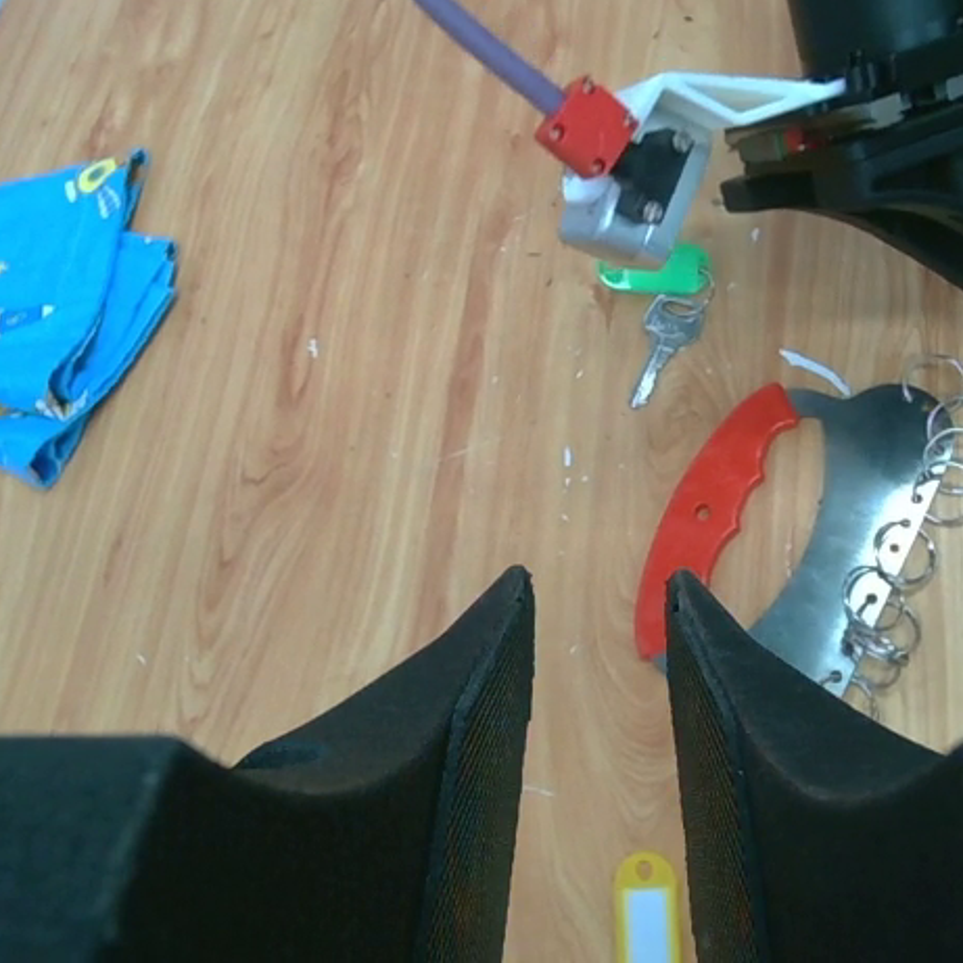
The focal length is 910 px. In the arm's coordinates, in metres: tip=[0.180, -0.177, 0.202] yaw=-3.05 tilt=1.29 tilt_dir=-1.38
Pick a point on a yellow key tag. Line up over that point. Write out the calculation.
Yellow key tag: at (646, 901)
Where the gripper would land: (783, 726)
Error right in the picture ≈ -0.049 m
Error up in the picture ≈ -0.058 m
Picture right, in the arm's axes = (cos(yaw), sin(yaw)) = (cos(-3.05), sin(-3.05)) = (-0.996, -0.091)
Picture up, in the arm's axes = (-sin(yaw), cos(yaw)) = (0.091, -0.996)
Move = error right × picture right + error up × picture up = -0.049 × (-0.996, -0.091) + (-0.058) × (0.091, -0.996) = (0.044, 0.062) m
Goal = tip + move = (0.180, -0.177) + (0.044, 0.062) = (0.224, -0.115) m
Length of the move = √(0.044² + 0.062²) = 0.076 m
Already lined up (within 0.02 m)? 0.076 ≥ 0.02, so no
